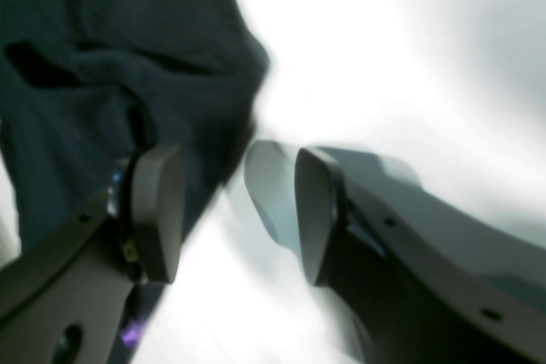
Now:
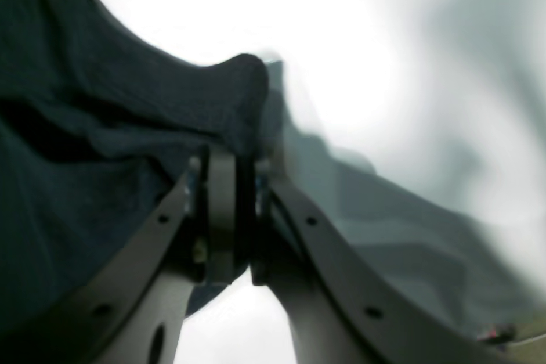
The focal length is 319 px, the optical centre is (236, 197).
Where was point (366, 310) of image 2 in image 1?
on the gripper
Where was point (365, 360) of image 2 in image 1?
on the gripper
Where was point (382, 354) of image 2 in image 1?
on the gripper
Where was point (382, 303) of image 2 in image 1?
on the gripper
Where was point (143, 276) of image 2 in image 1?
on the gripper
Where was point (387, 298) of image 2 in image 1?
on the gripper
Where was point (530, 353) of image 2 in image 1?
out of view
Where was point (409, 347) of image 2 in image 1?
on the gripper
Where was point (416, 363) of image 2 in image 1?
on the gripper
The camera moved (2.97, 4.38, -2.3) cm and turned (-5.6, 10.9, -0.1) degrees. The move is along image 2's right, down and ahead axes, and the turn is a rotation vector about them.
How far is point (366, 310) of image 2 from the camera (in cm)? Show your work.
In image 1: it moves with the camera, so can't triangulate
Estimated depth ≈ 5.8 cm
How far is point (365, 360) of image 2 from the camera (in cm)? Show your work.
In image 1: it moves with the camera, so can't triangulate
Estimated depth ≈ 5.1 cm
